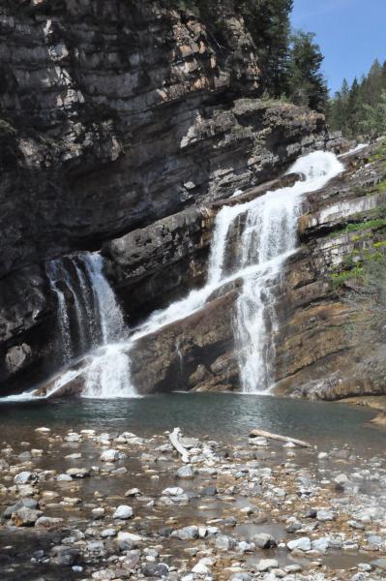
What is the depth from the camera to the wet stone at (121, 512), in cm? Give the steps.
Edges: (113, 513), (133, 513)
Actual size across the line of sight ≈ 33.9 cm
Size in pixels = 133 − 113 = 20 px
Focal length ≈ 590 px
Distance = focal length × actual size / size in pixels = 590 × 33.9 / 20 = 1000.0 cm
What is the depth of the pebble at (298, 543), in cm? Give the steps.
Edges: (286, 544), (311, 544)
Actual size across the line of sight ≈ 36.5 cm
Size in pixels = 311 − 286 = 25 px
Distance = focal length × actual size / size in pixels = 590 × 36.5 / 25 = 861.4 cm
